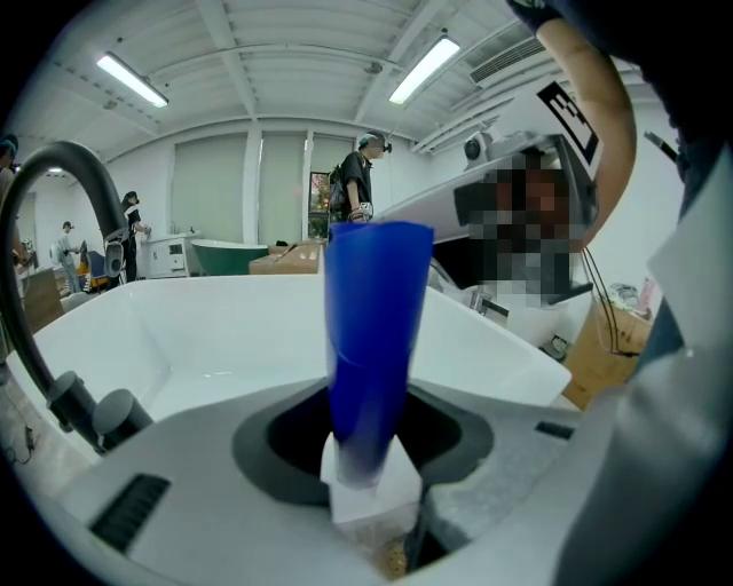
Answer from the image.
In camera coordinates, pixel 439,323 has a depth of 532 mm.
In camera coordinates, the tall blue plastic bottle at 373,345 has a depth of 72 mm.
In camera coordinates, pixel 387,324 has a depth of 71 mm.
